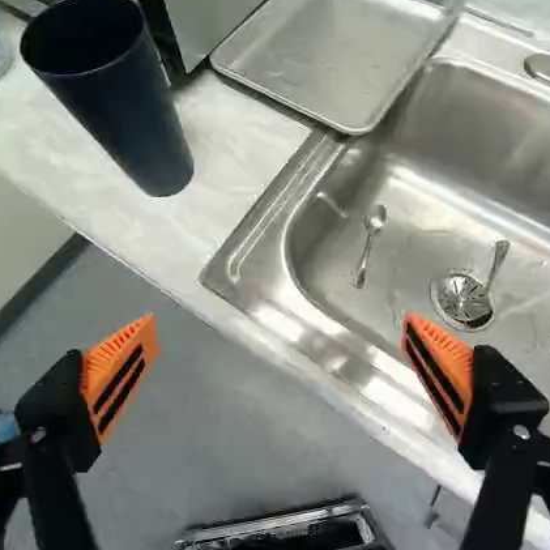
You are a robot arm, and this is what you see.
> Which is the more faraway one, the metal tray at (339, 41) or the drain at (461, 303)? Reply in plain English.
Given the metal tray at (339, 41) and the drain at (461, 303), the farther one from the lens is the drain.
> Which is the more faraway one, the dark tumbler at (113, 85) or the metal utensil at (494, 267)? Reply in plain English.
Given the dark tumbler at (113, 85) and the metal utensil at (494, 267), the farther one from the lens is the metal utensil.
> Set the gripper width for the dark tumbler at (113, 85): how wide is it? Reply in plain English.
The true width of the dark tumbler at (113, 85) is 8.0 cm.
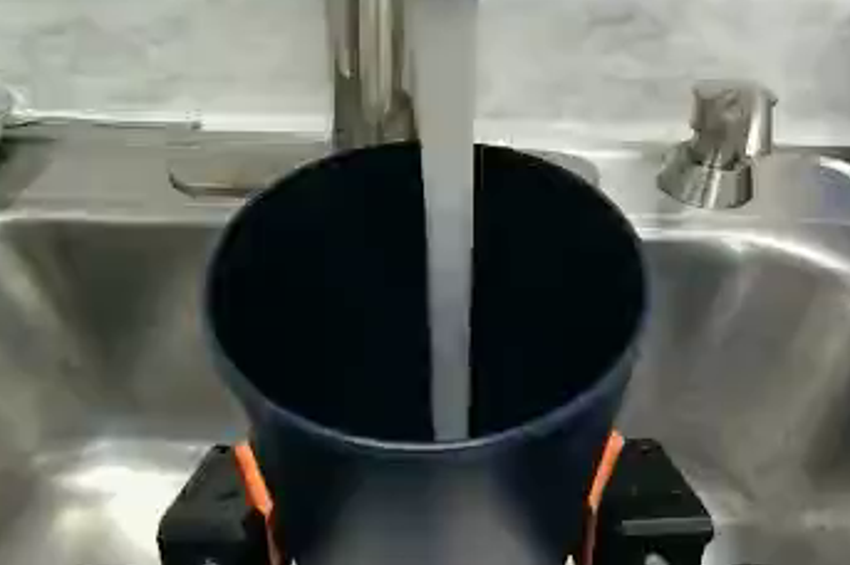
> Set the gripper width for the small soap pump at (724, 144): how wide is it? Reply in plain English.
The true width of the small soap pump at (724, 144) is 4.0 cm.
